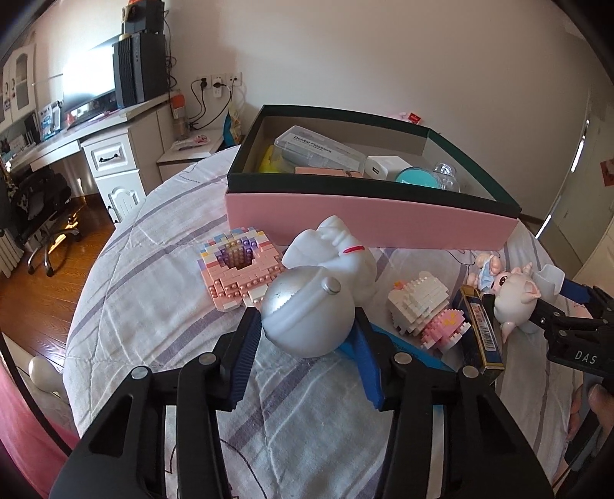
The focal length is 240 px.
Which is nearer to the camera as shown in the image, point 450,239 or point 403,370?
point 403,370

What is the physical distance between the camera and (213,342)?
0.119m

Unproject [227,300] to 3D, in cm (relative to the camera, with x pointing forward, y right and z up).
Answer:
(12.6, -4.1, -2.7)

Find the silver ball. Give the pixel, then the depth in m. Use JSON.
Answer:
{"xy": [307, 319], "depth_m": 0.091}

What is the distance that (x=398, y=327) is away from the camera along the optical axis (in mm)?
136

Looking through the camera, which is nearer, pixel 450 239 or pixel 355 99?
pixel 450 239

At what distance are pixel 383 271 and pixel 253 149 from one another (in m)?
0.166

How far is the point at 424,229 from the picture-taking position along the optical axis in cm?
17.6

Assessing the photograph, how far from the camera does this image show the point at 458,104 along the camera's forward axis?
3.556 feet

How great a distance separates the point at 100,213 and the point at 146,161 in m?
0.974

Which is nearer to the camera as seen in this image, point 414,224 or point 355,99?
point 414,224

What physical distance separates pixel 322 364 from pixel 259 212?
0.106m

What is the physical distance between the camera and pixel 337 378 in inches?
4.40

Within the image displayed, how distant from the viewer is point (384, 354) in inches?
2.99

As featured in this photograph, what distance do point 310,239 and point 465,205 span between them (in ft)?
0.476

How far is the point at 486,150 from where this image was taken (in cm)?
130.5

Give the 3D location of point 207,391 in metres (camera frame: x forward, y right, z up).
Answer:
(0.060, -0.029, -0.043)

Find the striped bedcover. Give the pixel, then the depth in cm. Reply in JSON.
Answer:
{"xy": [160, 307], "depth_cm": 12.9}

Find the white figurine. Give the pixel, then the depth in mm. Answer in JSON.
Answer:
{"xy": [337, 253], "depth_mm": 106}

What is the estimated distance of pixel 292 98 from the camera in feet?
3.633
